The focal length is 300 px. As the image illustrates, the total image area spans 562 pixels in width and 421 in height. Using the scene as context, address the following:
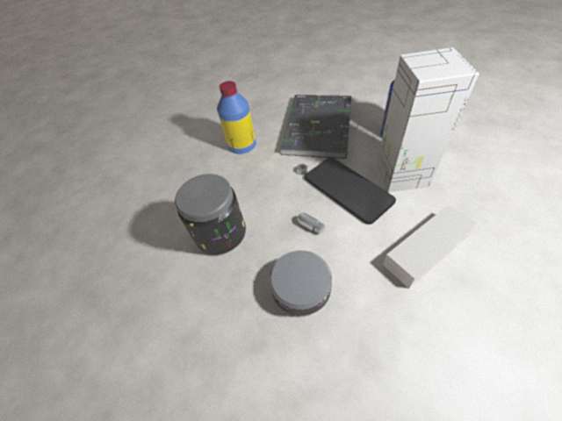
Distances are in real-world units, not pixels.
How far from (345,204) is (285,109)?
0.313 meters

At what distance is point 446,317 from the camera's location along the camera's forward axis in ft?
1.269

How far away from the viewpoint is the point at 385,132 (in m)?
0.496

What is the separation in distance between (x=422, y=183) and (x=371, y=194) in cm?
8.8

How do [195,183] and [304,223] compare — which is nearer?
[195,183]

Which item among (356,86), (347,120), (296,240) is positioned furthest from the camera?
(356,86)

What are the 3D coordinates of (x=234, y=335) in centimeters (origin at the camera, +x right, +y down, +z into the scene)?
(-6.2, 16.5, 39.8)

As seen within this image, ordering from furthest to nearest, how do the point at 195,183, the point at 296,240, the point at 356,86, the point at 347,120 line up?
the point at 356,86 → the point at 347,120 → the point at 296,240 → the point at 195,183

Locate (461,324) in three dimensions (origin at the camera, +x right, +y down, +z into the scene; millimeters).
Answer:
(228, 144, 381)

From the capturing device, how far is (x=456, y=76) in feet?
1.181

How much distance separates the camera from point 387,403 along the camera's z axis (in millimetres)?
337

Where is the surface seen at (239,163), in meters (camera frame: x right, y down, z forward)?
(-0.083, -0.093, 0.600)

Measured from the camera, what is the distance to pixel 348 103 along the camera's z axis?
66.2 cm

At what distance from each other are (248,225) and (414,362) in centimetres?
30.1

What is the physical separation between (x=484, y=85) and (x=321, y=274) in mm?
615

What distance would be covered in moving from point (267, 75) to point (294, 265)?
578 millimetres

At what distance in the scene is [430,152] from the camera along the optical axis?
45.4cm

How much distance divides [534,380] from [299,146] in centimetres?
47.6

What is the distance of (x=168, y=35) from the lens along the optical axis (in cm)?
101.7

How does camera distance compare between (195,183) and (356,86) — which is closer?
(195,183)

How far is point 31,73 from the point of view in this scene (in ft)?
3.079

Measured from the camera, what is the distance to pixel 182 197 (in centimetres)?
41.7
